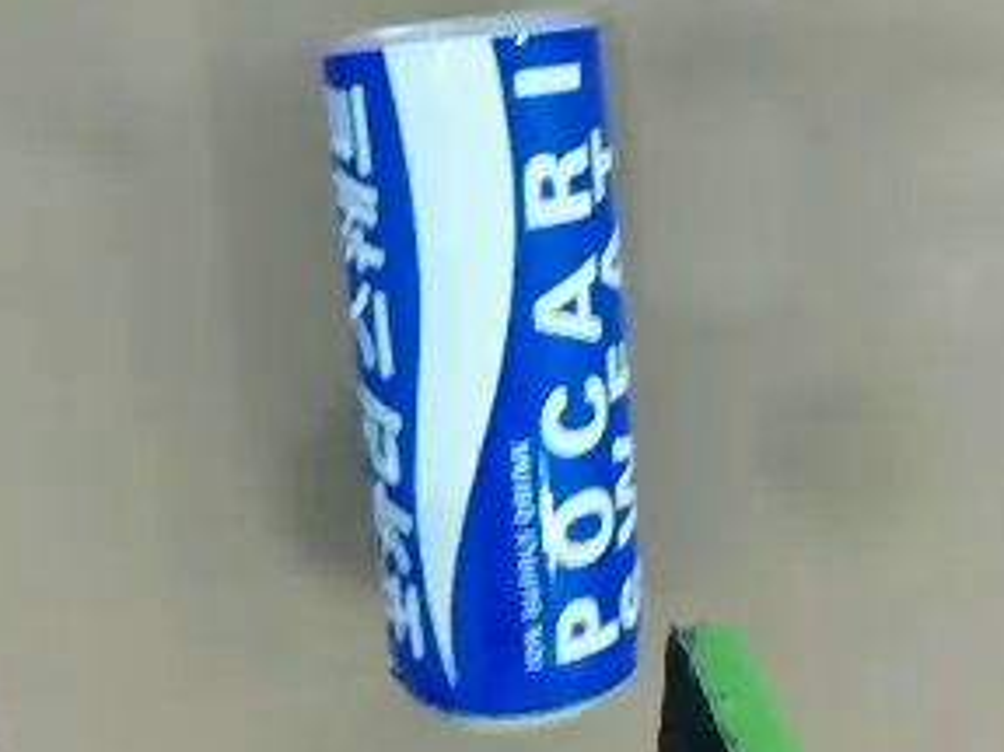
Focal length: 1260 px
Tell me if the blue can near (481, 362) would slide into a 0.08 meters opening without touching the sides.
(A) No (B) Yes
(B)
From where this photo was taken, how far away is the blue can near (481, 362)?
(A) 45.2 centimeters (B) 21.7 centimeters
(B)
